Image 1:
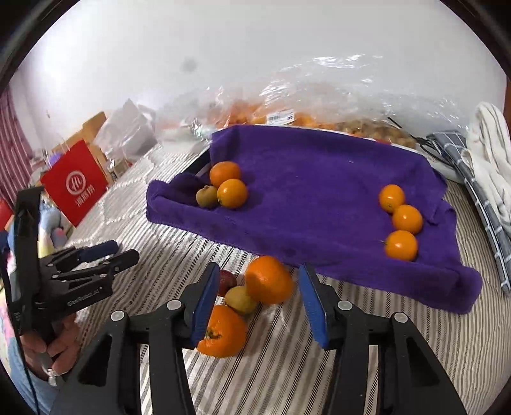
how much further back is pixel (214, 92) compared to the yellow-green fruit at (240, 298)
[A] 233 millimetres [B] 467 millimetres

[A] 233 millimetres

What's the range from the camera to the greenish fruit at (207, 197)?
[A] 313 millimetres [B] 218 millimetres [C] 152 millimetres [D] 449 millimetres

[B] 218 millimetres

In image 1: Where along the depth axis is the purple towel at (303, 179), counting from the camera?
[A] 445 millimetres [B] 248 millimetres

[B] 248 millimetres

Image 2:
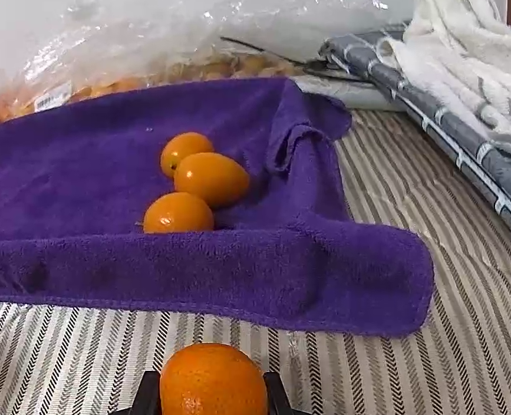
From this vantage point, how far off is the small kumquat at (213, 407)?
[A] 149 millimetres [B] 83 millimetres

[B] 83 millimetres

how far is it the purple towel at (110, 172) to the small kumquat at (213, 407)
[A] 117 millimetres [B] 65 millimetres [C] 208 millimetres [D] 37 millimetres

[C] 208 millimetres

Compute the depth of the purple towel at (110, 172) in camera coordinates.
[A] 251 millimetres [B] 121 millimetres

[A] 251 millimetres

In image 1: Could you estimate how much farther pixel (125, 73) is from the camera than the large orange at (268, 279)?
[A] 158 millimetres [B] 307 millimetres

[B] 307 millimetres

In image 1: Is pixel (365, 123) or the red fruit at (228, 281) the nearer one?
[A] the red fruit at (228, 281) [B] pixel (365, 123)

[A] the red fruit at (228, 281)

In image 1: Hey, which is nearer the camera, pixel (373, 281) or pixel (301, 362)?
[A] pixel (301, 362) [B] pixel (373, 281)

[A] pixel (301, 362)

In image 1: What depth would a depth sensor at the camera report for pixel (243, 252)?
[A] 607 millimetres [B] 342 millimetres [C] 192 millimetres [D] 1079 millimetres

[C] 192 millimetres

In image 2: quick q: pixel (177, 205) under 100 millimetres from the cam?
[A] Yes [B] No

[B] No

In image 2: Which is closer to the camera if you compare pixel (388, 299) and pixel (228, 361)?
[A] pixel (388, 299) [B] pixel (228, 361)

[B] pixel (228, 361)

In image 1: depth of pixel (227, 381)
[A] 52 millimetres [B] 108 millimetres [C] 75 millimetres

[B] 108 millimetres

